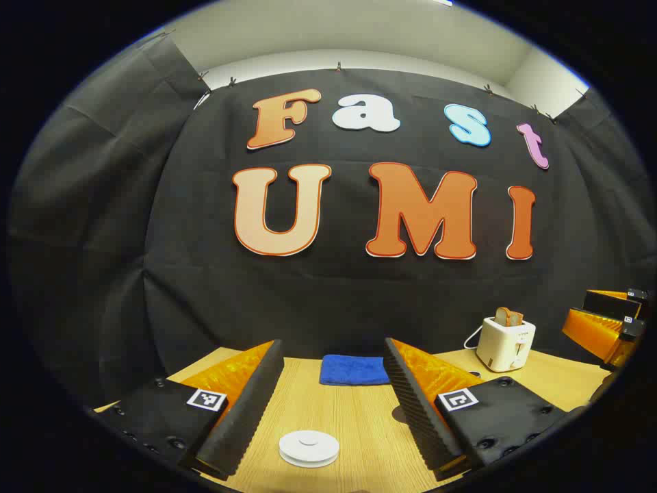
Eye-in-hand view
From the viewpoint of this photo, the point at x=236, y=350 is 63.9 centimeters away.
Seen from the camera, the point at x=422, y=268 lies at a depth of 60.6 centimeters.
Going straight from the point at x=430, y=280 to the point at x=363, y=396 covers 42.2 centimeters.
